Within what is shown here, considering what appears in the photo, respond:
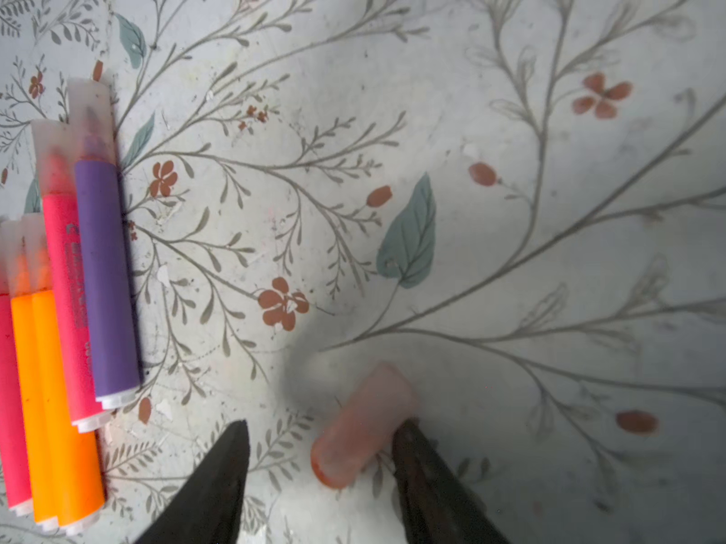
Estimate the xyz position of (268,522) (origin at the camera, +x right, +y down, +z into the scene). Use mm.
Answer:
(-35, 85, 109)

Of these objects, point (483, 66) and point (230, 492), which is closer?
point (230, 492)

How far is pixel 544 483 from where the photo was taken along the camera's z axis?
0.09m

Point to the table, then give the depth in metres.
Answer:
[516, 236], 0.093 metres

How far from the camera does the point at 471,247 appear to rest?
0.313 feet

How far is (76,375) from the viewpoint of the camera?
0.11m

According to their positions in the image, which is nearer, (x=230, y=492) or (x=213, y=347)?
(x=230, y=492)

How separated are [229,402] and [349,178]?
0.09 metres

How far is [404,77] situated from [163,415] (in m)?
0.15

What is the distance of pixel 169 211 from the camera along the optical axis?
12.0cm

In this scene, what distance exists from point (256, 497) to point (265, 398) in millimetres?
34

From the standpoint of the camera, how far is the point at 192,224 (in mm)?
117

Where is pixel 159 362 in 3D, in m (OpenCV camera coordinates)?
(-0.087, 0.036, 0.120)

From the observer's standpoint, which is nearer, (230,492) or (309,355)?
(230,492)

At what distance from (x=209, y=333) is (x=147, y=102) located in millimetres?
100

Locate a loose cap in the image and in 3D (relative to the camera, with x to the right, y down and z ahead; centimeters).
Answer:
(363, 424), at (-0.1, 4.5, 9.8)

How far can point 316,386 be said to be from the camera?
105mm

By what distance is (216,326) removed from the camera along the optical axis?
11.4 centimetres

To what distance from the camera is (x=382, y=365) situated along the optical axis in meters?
0.10
